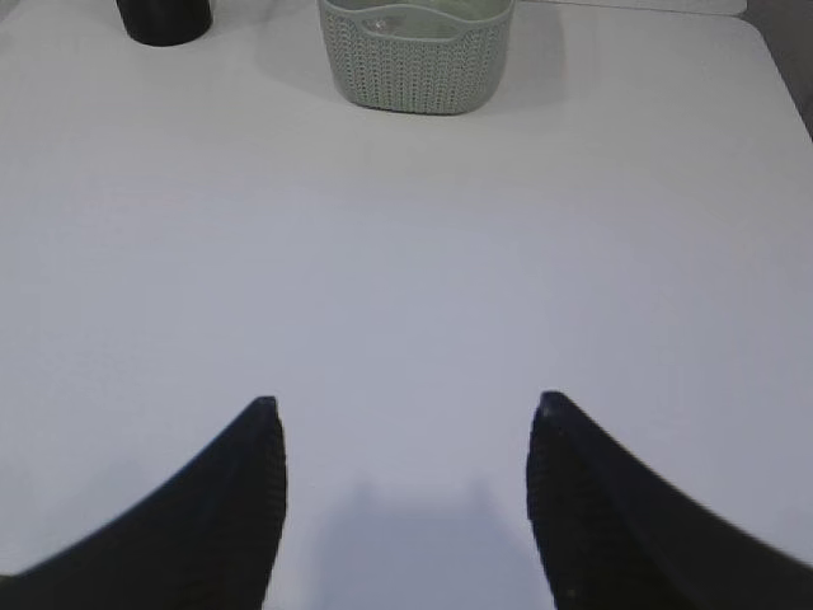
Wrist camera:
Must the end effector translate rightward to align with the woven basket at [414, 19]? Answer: Yes.
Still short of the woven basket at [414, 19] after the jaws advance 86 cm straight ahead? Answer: No.
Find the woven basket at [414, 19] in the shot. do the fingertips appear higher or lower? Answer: Lower.
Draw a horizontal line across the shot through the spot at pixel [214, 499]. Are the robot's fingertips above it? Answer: Yes.
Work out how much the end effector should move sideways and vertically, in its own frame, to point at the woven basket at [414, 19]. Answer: Right: 1.6 cm, up: 5.8 cm.
